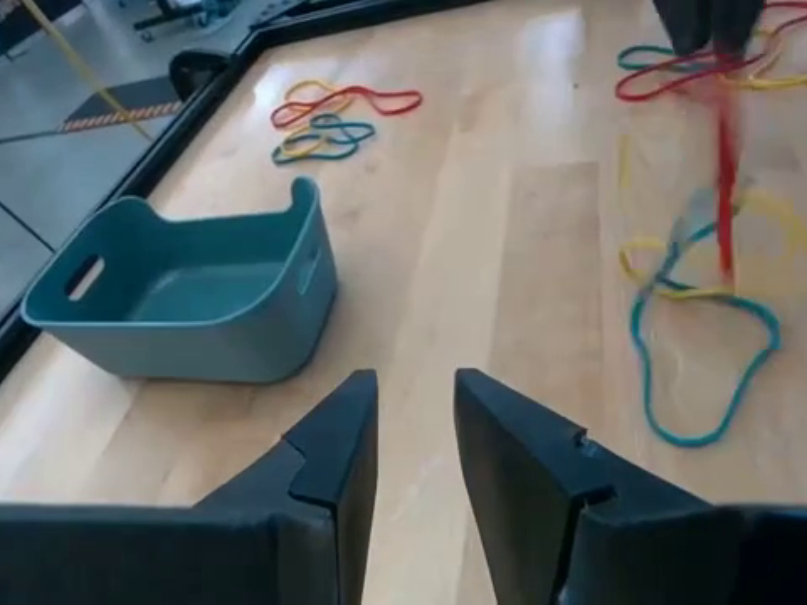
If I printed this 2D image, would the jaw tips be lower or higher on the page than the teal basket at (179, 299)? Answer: In the 2D image, the jaw tips appear lower than the teal basket at (179, 299).
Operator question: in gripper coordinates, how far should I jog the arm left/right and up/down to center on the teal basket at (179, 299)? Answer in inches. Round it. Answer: Move 5 in to the left and 2 in down.
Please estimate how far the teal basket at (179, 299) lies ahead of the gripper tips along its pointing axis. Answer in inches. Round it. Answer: 9 in more.
